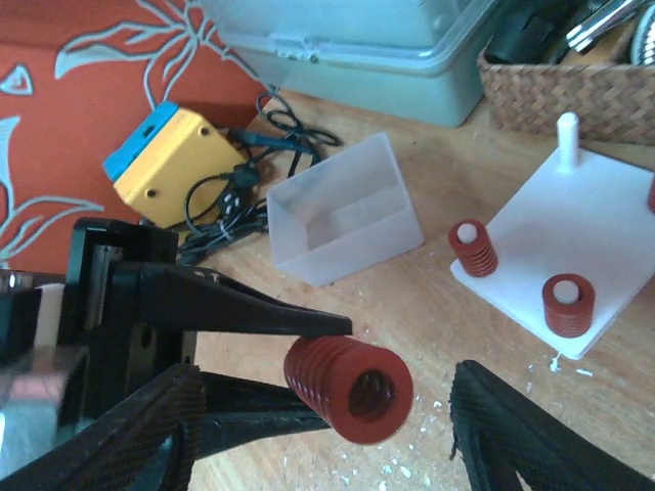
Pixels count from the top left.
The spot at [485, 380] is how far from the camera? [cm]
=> 8
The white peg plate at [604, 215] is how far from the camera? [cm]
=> 32
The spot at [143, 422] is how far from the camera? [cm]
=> 7
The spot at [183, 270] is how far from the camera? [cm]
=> 14
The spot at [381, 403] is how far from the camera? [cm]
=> 12
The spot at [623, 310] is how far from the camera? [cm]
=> 29
